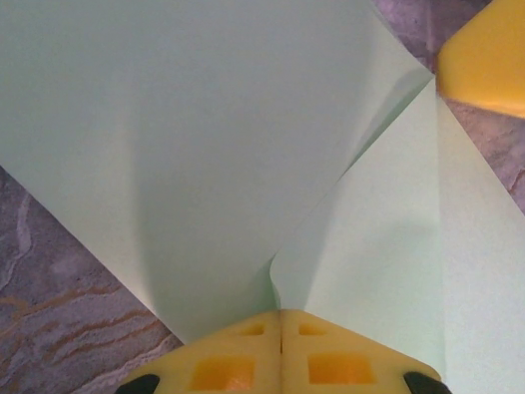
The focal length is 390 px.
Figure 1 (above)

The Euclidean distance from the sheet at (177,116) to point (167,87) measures 0.7 centimeters.
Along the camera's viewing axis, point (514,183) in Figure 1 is 12.5 centimeters out.
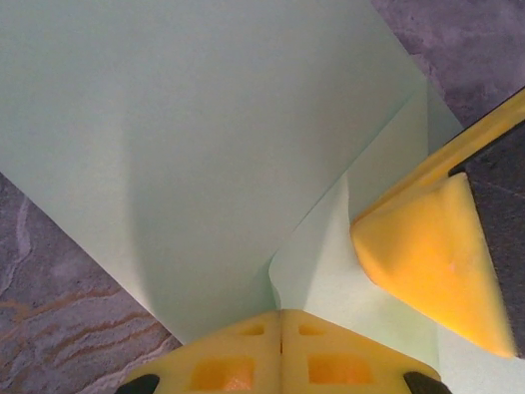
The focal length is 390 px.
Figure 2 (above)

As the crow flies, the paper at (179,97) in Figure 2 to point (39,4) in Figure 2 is 3.4 centimeters.
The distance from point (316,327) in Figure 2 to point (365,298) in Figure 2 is 2.8 centimeters.
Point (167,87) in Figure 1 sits 9.0 centimeters from the camera.
